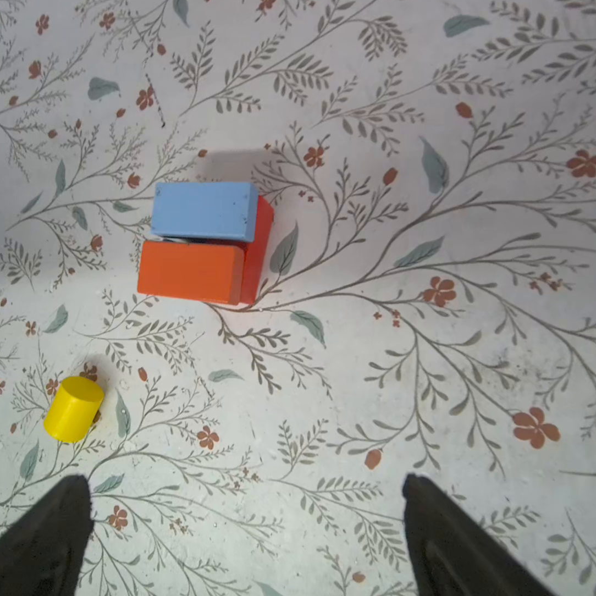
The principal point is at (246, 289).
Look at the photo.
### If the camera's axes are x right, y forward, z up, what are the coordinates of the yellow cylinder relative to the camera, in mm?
-112, 249, -69

